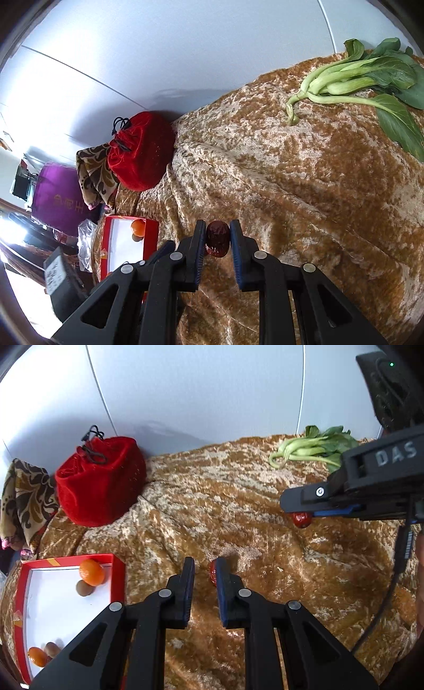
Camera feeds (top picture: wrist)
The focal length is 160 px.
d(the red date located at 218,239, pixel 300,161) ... 11.8 centimeters
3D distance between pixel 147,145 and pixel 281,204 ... 23.5 centimeters
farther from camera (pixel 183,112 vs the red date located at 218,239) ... pixel 183,112
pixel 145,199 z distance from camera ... 33.0 centimeters
